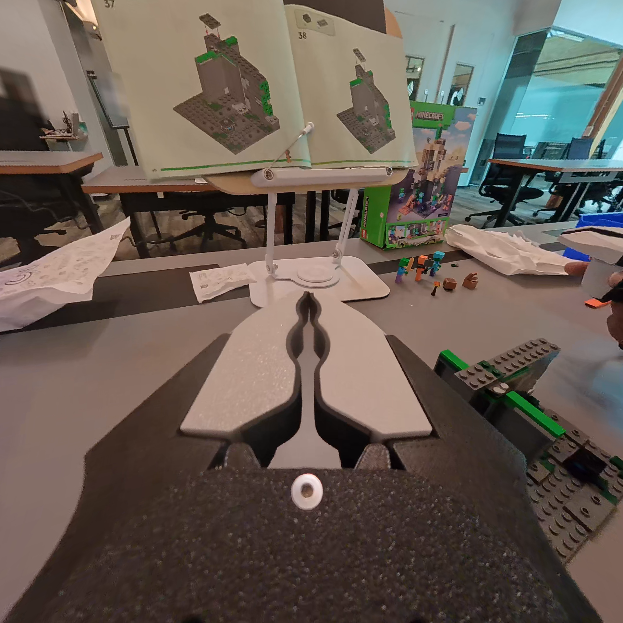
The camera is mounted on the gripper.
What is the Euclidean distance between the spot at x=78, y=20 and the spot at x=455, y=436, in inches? approximately 265.7 inches
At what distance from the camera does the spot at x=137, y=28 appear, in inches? approximately 9.6 inches
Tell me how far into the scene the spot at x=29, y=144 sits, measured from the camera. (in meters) approximately 1.915 meters
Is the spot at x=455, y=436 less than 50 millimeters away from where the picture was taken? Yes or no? no
